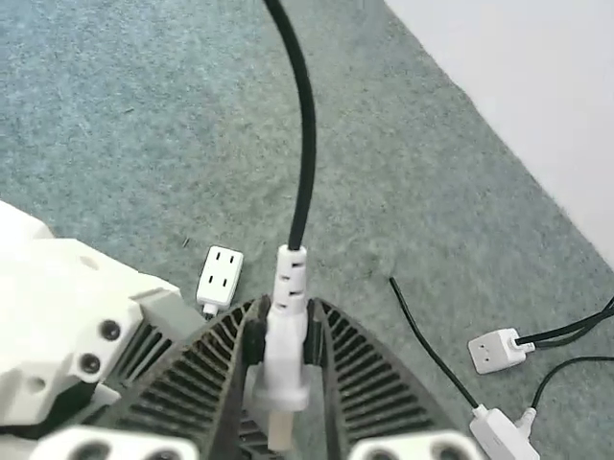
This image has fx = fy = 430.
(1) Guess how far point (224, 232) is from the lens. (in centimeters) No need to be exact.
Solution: It's 40 centimeters away.
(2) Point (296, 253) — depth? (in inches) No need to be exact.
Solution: It's 5 inches away.
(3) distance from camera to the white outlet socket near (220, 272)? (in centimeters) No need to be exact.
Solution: 36 centimeters, roughly.
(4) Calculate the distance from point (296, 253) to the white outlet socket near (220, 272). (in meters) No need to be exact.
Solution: 0.25 meters or so.
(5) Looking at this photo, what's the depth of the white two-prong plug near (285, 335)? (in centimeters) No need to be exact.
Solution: It's about 12 centimeters away.
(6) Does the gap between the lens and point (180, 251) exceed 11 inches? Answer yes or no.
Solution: Yes
